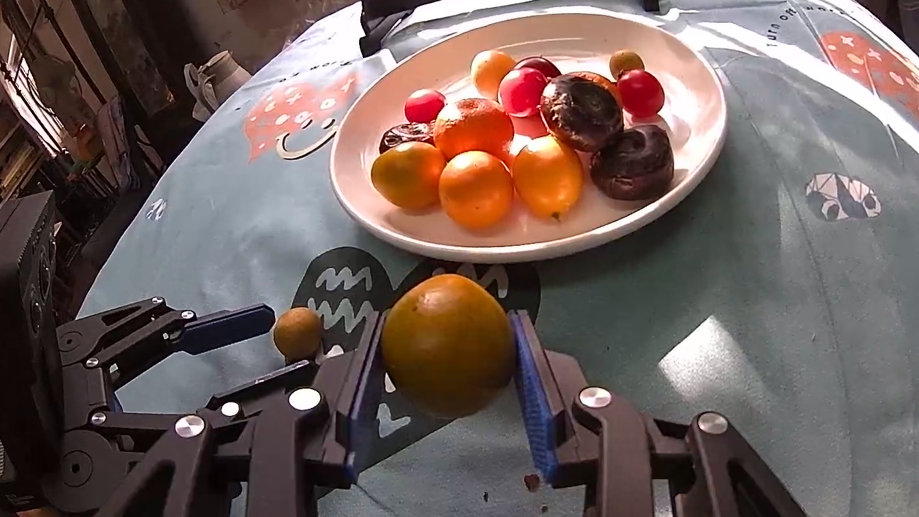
Distance to the camera of the white plate at <699, 83>, compared with the bigger orange fruit at <448, 344>: farther.
Which way the white plate at <699, 83> moves to reach the bigger orange fruit at <448, 344>, left or right in the image: left.
Vertical direction in the photo, the bigger orange fruit at <448, 344> to the white plate at <699, 83>: up.
